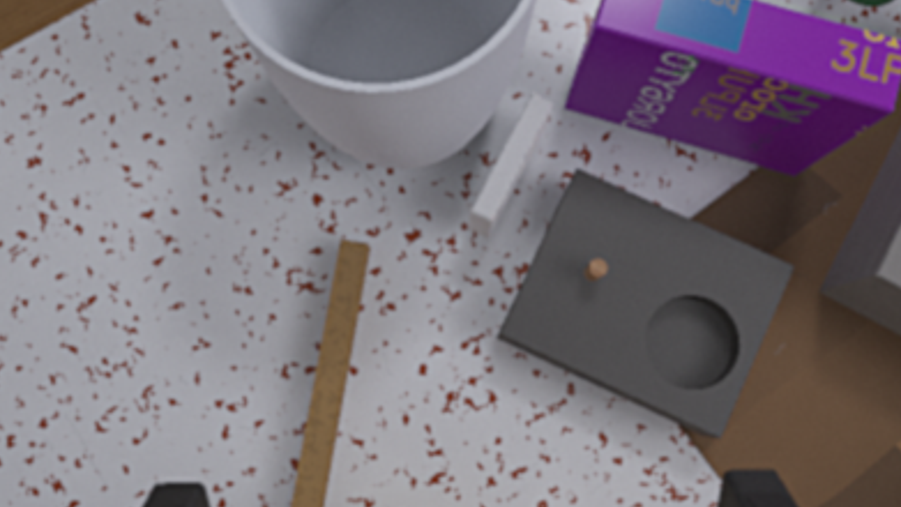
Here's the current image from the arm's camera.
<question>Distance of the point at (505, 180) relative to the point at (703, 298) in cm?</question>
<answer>8.6 centimeters</answer>
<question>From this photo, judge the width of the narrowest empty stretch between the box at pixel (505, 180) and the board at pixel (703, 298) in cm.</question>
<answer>1.9 centimeters</answer>
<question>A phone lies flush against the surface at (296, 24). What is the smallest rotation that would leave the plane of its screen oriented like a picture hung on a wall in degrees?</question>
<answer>10 degrees</answer>
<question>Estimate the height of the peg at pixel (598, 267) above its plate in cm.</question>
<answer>1.0 centimeters</answer>
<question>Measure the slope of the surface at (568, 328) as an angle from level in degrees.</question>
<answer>0 degrees</answer>
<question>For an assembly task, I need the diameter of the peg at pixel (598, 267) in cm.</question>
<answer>0.6 centimeters</answer>
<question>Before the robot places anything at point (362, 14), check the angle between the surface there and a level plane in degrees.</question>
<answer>0 degrees</answer>
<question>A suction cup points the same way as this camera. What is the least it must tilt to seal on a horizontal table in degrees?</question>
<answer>12 degrees</answer>
